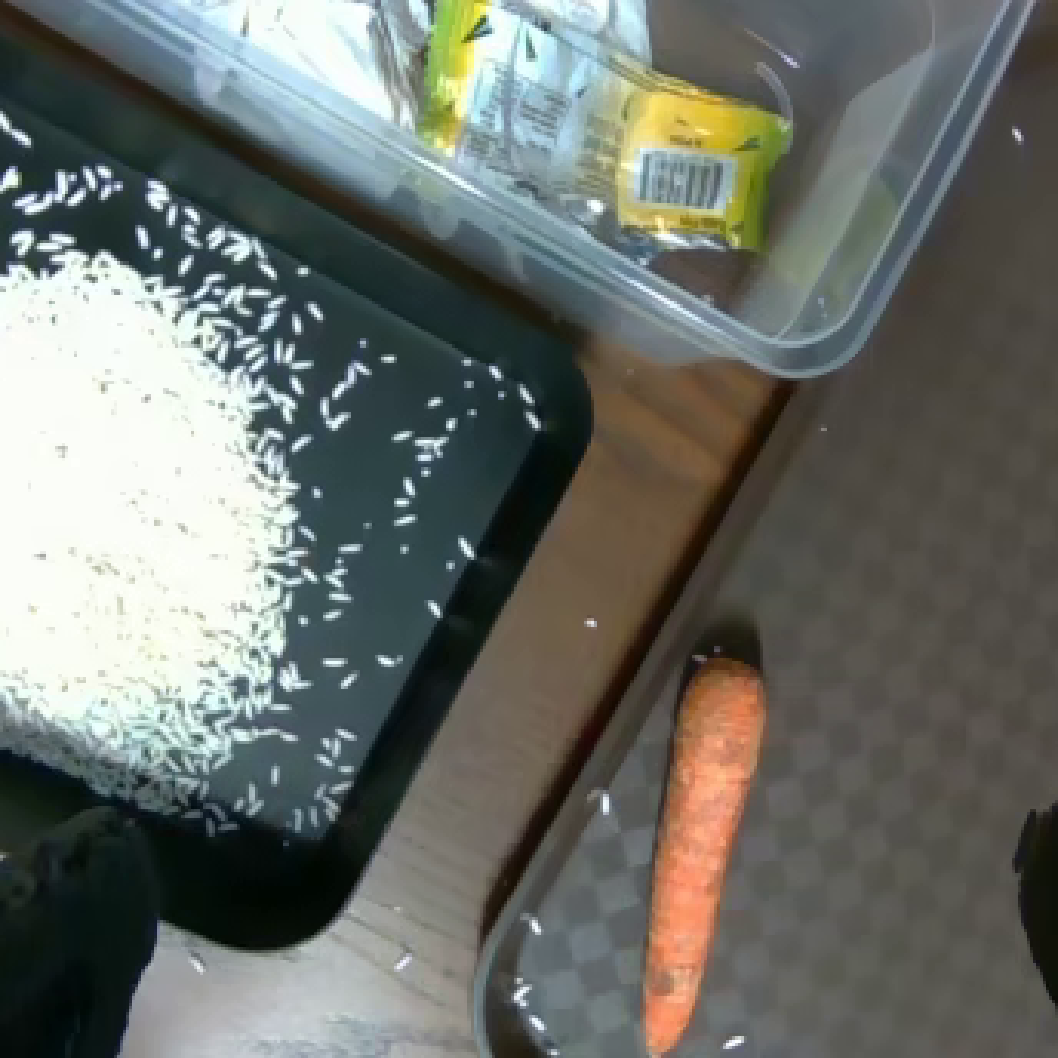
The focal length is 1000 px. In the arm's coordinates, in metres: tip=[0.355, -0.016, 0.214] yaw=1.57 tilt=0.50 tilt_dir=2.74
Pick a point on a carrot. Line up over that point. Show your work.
Carrot: pixel (718, 724)
Going straight down, the gripper lands at: (427, 612)
Offset right in the image: about 0.085 m
Offset up in the image: about -0.032 m
Image right, in the arm's axes = (cos(yaw), sin(yaw)) = (cos(1.57), sin(1.57)) = (0.001, 1.000)
Image up, in the arm's axes = (-sin(yaw), cos(yaw)) = (-1.000, 0.001)
Move = offset right * image right + offset up * image up = 0.085 * (0.001, 1.000) + (-0.032) * (-1.000, 0.001) = (0.032, 0.085) m
New position = tip + move = (0.355, -0.016) + (0.032, 0.085) = (0.387, 0.069) m
Distance to move = sqrt(0.032^2 + 0.085^2) = 0.091 m
Lined up before the move (within 0.02 m)? 0.091 >= 0.02, so no
